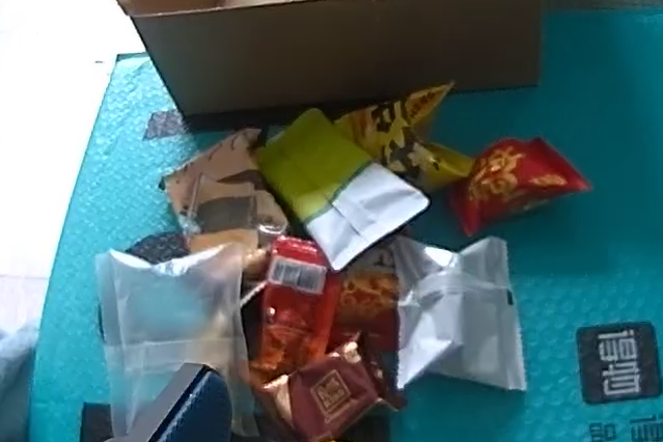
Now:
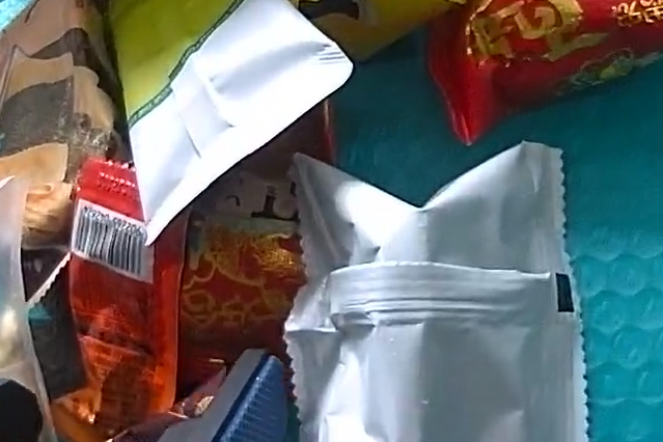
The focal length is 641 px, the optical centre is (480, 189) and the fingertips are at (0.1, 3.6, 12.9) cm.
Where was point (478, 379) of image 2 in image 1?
[481, 320]
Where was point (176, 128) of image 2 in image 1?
[343, 223]
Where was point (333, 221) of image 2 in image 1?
[418, 261]
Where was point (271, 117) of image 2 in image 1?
[394, 220]
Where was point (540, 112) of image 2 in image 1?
[497, 224]
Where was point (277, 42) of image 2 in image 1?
[390, 188]
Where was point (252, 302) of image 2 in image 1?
[374, 301]
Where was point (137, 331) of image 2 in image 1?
[305, 320]
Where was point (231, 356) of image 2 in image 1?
[358, 329]
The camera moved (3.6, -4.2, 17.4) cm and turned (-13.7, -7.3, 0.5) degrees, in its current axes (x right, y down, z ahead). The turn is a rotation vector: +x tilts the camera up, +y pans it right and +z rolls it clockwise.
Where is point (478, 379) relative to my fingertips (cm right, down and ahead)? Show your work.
In image 1: (481, 320)
Lens distortion: small
Corrected for the turn = (481, 320) rotated by (13.7, 7.3, -0.5) degrees = (563, 165)
Shift in y = 165 − 379 = -214 px
Pixels from centre = 165 − 189 = -24 px
Depth = (focal length × move down − pixels from centre × move ahead) / shift = (641 × (-4.2) − (-24) × 17.4) / (-214) = (-2692.2 − (-417.6)) / (-214) = -2274.6 / (-214) = 10.6 cm
Right of the camera ≈ 0.0 cm
Down from the camera ≈ 3.3 cm
Offset = (right, down, depth) − fingertips = (0.0, 3.3, 10.6) − (0.1, 3.6, 12.9) = (-0.1, -0.3, -2.3) cm
If I closed now, would that point be between the fingertips? yes
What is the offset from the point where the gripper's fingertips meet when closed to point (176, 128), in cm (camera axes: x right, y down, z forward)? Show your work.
In image 1: (343, 223)
Lens distortion: too large to triangulate
Estimated depth ≈ 12.4 cm
Right of the camera ≈ -6.4 cm
Down from the camera ≈ -1.3 cm
Offset = (right, down, depth) − fingertips = (-6.4, -1.3, 12.4) − (0.1, 3.6, 12.9) = (-6.5, -4.9, -0.5) cm
If I closed now, would that point be between the fingertips? no
